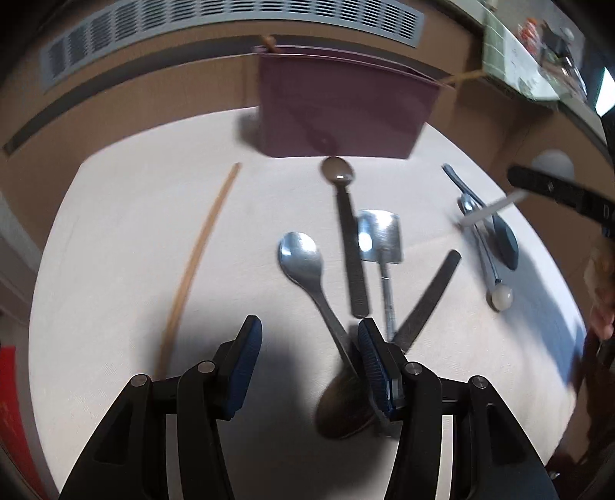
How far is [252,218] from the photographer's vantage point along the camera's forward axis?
16.9 cm

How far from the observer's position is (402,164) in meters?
0.241

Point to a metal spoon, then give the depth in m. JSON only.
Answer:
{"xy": [303, 261], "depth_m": 0.149}

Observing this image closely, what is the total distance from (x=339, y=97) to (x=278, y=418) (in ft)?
0.773

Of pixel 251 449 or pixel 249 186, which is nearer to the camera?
pixel 251 449

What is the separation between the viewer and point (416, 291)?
14.9cm

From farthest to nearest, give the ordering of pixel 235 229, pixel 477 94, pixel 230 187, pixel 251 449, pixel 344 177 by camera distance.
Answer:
1. pixel 477 94
2. pixel 344 177
3. pixel 230 187
4. pixel 235 229
5. pixel 251 449

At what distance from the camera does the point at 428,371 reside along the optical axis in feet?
0.233

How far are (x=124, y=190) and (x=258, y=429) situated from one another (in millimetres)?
233

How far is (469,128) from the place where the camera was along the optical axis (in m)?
0.456

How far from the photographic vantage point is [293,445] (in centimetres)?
9.1

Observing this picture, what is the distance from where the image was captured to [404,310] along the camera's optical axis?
0.140 meters

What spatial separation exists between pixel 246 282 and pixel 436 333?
126mm

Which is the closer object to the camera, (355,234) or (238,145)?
(355,234)

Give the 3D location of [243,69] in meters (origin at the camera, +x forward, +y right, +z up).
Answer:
(0.238, -0.089, 0.260)

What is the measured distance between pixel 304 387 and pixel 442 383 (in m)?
0.069

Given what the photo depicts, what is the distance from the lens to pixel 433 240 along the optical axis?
0.179 m

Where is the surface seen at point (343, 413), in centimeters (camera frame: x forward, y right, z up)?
(10.3, 1.8, -7.9)
